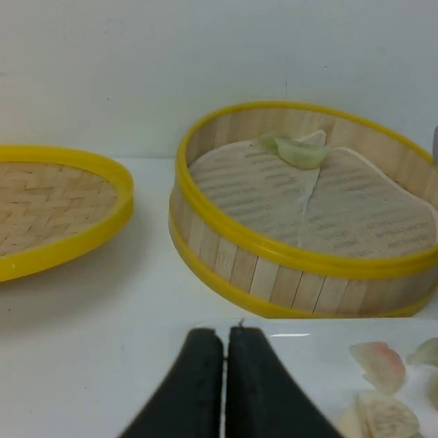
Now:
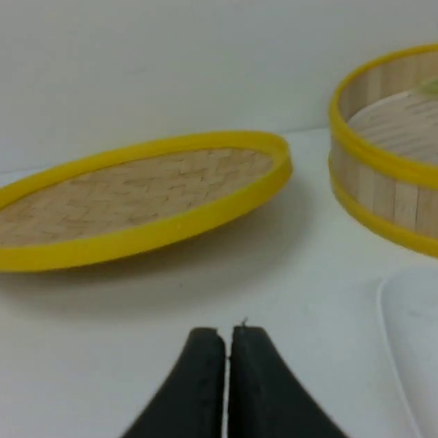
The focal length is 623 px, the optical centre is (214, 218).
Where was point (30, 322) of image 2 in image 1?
out of view
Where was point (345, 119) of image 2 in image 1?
[190, 162]
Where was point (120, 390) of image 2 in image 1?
out of view
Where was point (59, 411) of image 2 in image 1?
out of view
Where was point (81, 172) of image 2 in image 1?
out of view
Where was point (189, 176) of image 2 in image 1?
[35, 193]
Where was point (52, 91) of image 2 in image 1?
out of view
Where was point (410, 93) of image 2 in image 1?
[252, 141]
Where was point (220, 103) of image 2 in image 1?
[77, 120]
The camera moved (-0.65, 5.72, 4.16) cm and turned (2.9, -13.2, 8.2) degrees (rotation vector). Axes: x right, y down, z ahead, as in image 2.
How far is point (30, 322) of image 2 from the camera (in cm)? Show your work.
Same point in image 1: out of view, so can't triangulate
Depth by eye ≈ 42.9 cm
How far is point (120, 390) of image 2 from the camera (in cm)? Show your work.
Same point in image 1: out of view, so can't triangulate
Depth by eye ≈ 36.9 cm
